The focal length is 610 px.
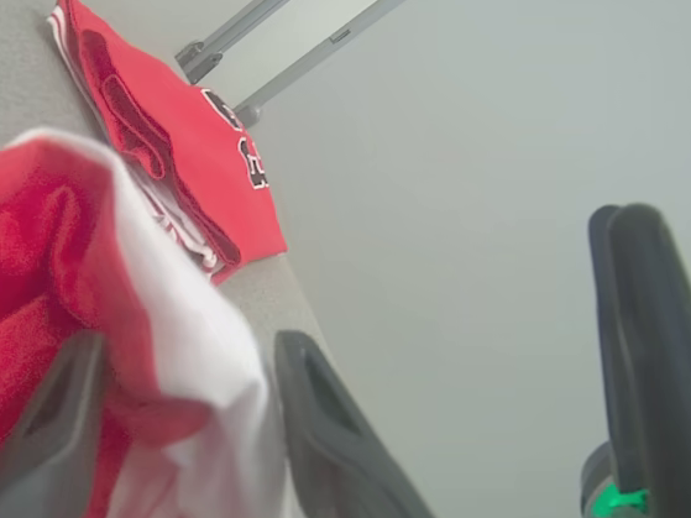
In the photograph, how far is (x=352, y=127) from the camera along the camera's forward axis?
40.83 inches

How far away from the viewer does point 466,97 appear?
38.14 inches

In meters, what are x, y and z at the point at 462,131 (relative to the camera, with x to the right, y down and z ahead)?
(0.163, -0.183, 0.963)

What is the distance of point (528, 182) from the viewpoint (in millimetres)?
929

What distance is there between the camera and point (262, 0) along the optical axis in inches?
42.02

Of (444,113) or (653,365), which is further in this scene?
(444,113)

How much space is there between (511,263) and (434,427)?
26.1 cm

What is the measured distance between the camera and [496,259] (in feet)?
3.075

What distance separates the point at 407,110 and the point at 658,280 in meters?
0.910

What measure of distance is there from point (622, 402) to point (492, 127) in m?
0.847

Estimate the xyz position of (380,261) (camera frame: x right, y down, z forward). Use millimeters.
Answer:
(49, 5, 978)

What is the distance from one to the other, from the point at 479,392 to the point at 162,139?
740mm

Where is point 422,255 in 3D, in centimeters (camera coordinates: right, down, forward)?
(10.8, -0.4, 96.1)

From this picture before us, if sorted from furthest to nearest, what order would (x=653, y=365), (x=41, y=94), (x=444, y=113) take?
(x=444, y=113) > (x=41, y=94) > (x=653, y=365)

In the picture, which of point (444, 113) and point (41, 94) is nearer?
point (41, 94)

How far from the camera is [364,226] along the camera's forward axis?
3.302 feet

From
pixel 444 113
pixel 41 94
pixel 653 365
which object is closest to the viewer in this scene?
pixel 653 365

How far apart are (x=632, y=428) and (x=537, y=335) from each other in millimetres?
808

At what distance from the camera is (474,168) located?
0.950m

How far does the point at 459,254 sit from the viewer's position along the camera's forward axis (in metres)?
0.948

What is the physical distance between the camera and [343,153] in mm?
1038

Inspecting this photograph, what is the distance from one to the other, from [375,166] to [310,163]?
106mm
